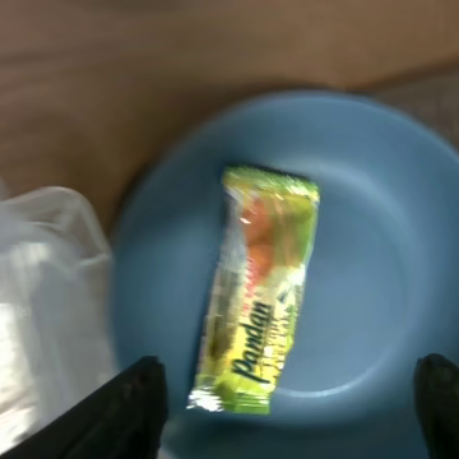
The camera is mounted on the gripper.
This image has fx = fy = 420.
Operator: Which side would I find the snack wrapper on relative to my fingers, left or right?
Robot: Left
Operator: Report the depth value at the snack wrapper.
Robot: 21.9 centimeters
